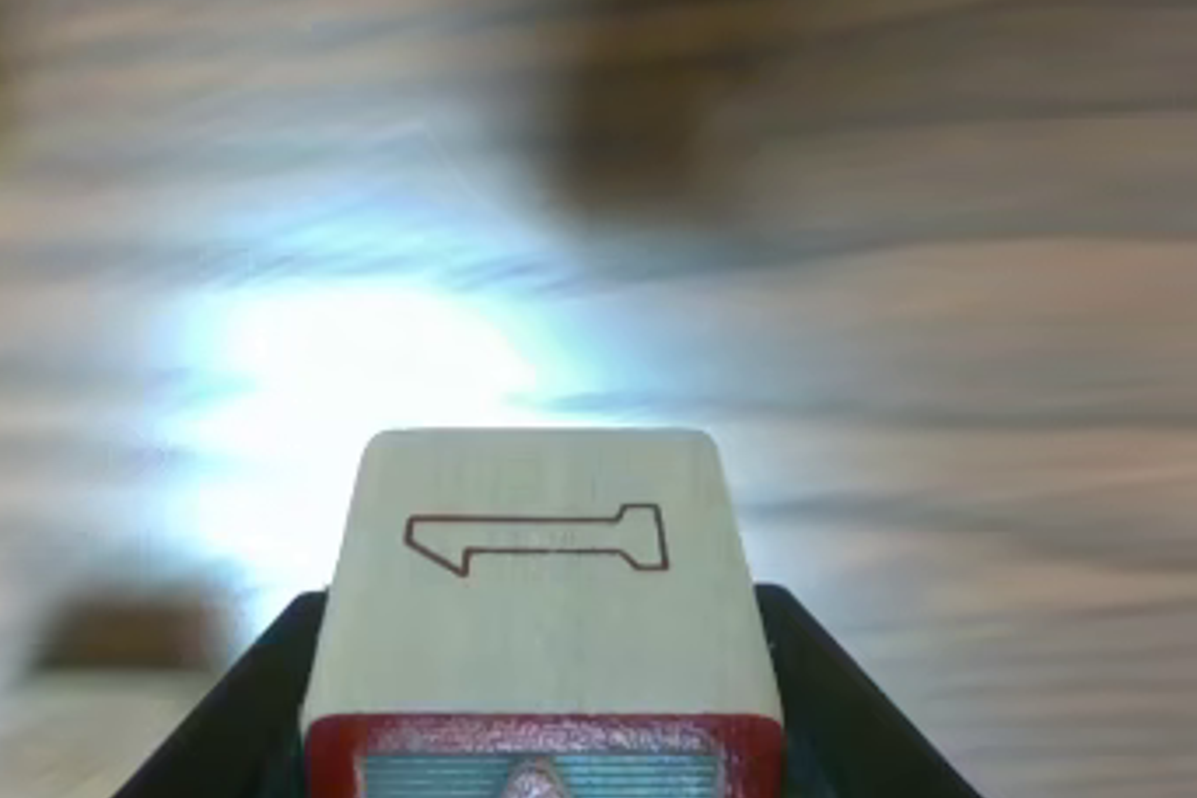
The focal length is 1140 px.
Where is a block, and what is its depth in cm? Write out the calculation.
Pixel: (540, 705)
Opposite edges: (316, 663), (768, 663)
Span in pixels = 768 - 316 = 452 px
Real span: about 2.8 cm
Distance = focal length * real span / span in pixels = 1140 * 2.8 / 452 = 7.1 cm
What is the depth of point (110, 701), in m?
0.162
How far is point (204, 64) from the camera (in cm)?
13.1
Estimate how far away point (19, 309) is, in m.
0.146
